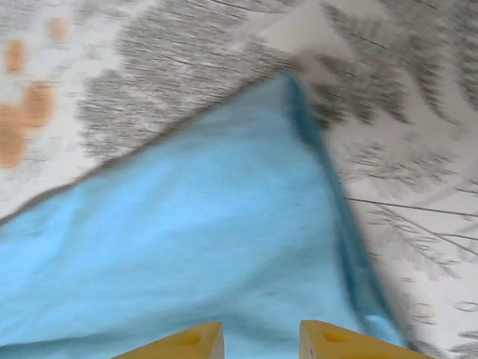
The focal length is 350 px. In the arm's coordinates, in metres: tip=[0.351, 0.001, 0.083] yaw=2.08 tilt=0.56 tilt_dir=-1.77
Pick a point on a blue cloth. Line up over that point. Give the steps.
Blue cloth: at (223, 223)
Where the gripper would land: (328, 269)
Gap right in the picture ≈ -0.053 m
Gap up in the picture ≈ 0.018 m
Picture right, in the arm's axes = (cos(yaw), sin(yaw)) = (cos(2.08), sin(2.08)) = (-0.487, 0.873)
Picture up, in the arm's axes = (-sin(yaw), cos(yaw)) = (-0.873, -0.487)
Move = gap right × picture right + gap up × picture up = -0.053 × (-0.487, 0.873) + 0.018 × (-0.873, -0.487) = (0.010, -0.055) m
New position = tip + move = (0.351, 0.001) + (0.010, -0.055) = (0.361, -0.054) m
Distance to move = √(0.010² + (-0.055)²) = 0.056 m
Lined up to begin with (within 0.02 m)? 0.056 ≥ 0.02, so no
